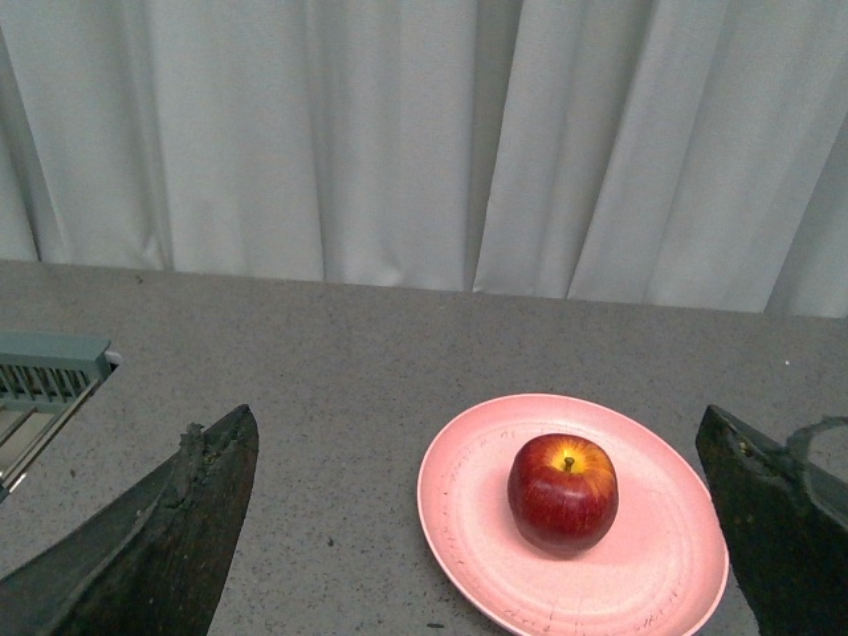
Per the end effector's camera, does it need to go up or down to point at the apple?

down

The gripper needs to line up with the apple; what side-to-side move does that take?

8.3 cm right

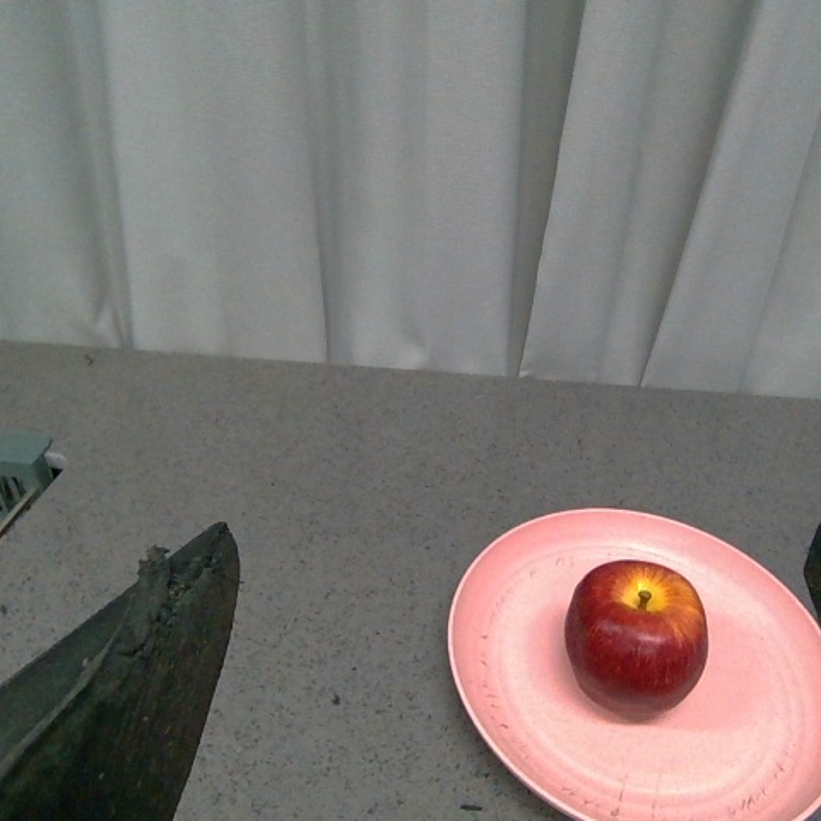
Per the end effector's camera, does it need to go up or down to point at the apple?

down

The gripper needs to line up with the apple; what side-to-side move does that take?

8.5 cm right

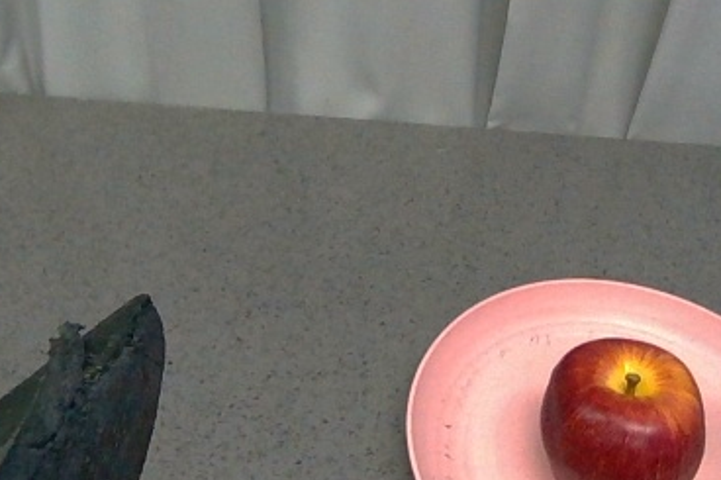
Per the end effector's camera, does it need to go up or down to point at the apple?

down

The gripper needs to line up with the apple; what side-to-side move does that take?

8.7 cm right

